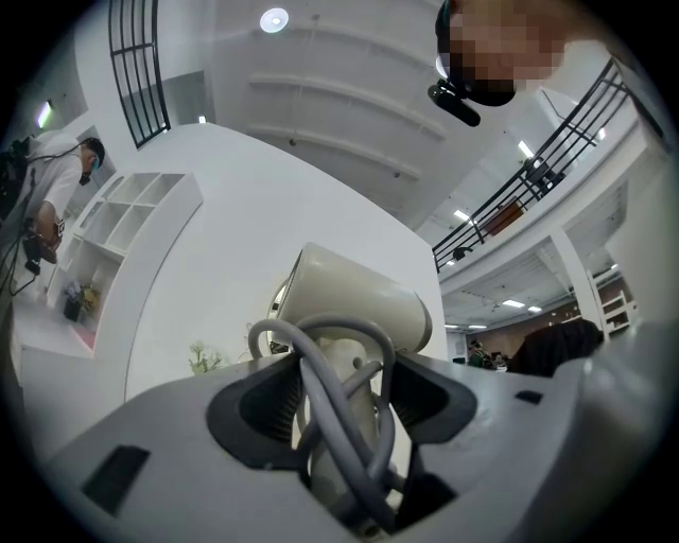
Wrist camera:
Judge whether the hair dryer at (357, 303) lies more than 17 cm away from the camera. No.
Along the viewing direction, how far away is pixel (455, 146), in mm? Around 3105 mm.
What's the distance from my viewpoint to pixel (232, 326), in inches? Around 24.5 in.
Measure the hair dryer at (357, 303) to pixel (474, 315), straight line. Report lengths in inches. Around 229.6 in.
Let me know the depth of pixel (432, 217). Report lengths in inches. Around 201.3 in.
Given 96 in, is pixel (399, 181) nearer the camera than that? No.
